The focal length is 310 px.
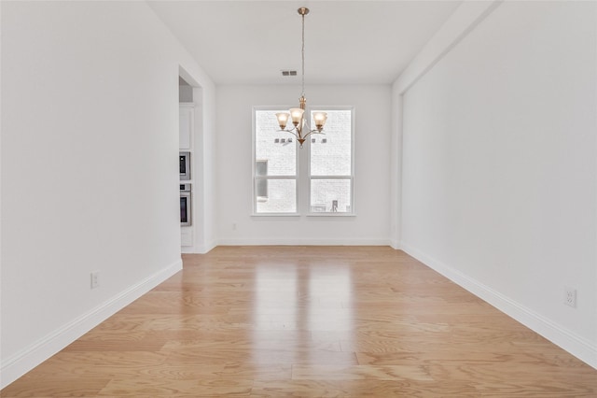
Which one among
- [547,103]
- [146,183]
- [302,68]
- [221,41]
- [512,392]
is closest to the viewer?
[512,392]

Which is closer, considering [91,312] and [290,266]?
[91,312]

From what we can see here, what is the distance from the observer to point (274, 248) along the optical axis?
5.40 metres

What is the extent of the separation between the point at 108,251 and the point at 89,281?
0.30m

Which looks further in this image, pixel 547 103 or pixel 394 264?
pixel 394 264

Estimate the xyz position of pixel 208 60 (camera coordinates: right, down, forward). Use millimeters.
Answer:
(-1286, -1980, 4484)

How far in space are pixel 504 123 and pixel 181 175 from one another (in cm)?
414

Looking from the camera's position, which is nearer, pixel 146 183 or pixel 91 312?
pixel 91 312

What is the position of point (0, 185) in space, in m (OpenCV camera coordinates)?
(-1.48, -0.07, 1.56)

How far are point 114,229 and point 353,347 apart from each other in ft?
6.72

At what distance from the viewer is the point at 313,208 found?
571 cm

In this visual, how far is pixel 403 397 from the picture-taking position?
1510mm

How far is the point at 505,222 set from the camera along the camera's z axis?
2.57m

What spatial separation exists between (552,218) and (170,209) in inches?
139

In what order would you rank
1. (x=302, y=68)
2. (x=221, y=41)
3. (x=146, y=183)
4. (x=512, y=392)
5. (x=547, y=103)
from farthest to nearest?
1. (x=302, y=68)
2. (x=221, y=41)
3. (x=146, y=183)
4. (x=547, y=103)
5. (x=512, y=392)

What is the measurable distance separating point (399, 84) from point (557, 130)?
3.38 m

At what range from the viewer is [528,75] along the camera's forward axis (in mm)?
2312

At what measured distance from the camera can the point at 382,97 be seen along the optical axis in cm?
558

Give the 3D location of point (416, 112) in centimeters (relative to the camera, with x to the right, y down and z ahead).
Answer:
(172, -125, 456)

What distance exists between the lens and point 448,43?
3.39 m

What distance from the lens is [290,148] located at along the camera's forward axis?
18.6ft

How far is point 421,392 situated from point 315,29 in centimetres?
357

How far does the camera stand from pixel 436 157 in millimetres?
3869
